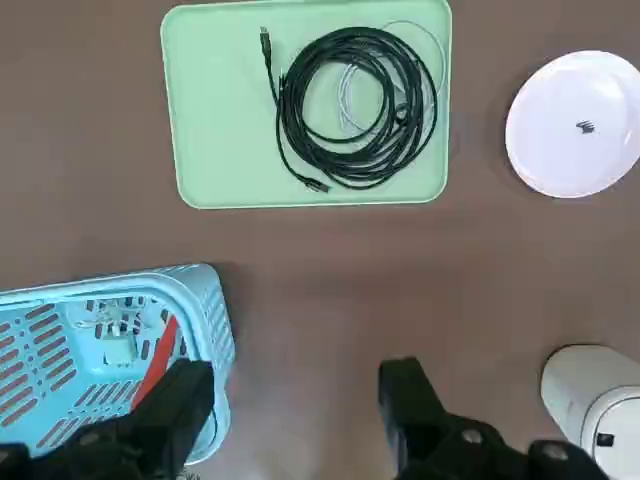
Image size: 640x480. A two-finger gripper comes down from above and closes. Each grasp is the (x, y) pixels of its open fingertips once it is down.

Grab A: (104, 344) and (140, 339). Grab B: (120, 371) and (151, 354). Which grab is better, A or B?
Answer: A

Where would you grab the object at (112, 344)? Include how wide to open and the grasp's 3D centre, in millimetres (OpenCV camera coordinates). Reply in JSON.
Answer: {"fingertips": [[98, 335], [144, 337]], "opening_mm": 75, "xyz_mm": [-320, 146, 609]}

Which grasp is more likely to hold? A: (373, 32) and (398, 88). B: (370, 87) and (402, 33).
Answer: B

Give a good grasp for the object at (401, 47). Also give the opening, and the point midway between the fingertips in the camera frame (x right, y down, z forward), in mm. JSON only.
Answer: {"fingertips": [[372, 113], [427, 149]], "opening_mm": 90, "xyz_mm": [104, -151, 520]}

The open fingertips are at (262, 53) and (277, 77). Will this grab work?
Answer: No

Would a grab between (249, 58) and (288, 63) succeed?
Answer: Yes

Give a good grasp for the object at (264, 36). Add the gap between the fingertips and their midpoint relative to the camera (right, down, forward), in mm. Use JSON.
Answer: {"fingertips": [[259, 64], [281, 62]], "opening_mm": 30, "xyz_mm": [-69, -238, 506]}

